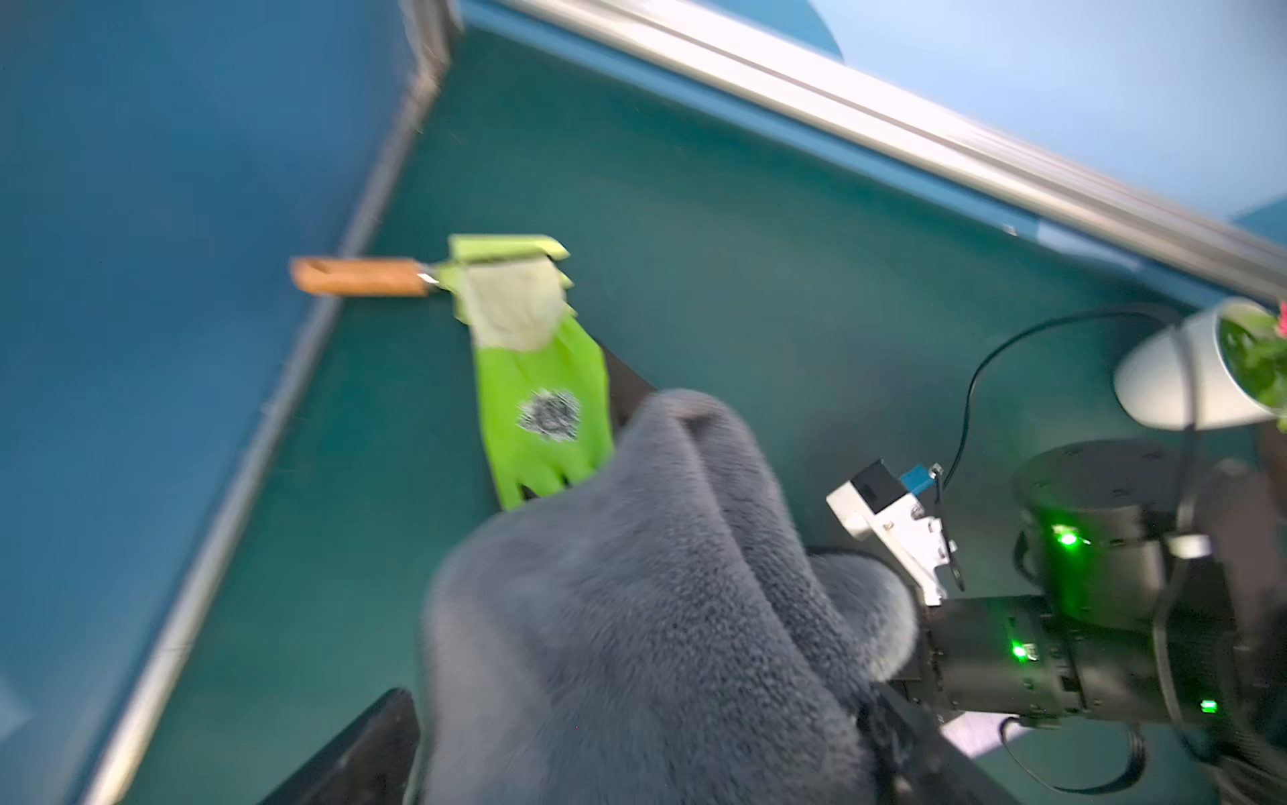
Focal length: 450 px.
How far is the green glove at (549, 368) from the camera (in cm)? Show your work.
Physical size ≈ 9.4 cm
Edge pixels: (477, 388), (601, 354)
Size in the image = √((601 - 477)² + (388 - 354)²) = 129 px
Distance from the camera = focal length × physical size / size in the image = 450 × 9.4 / 129 = 32.8 cm
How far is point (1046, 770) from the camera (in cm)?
34.7
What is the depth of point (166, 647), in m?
0.285
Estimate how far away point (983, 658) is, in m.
0.227
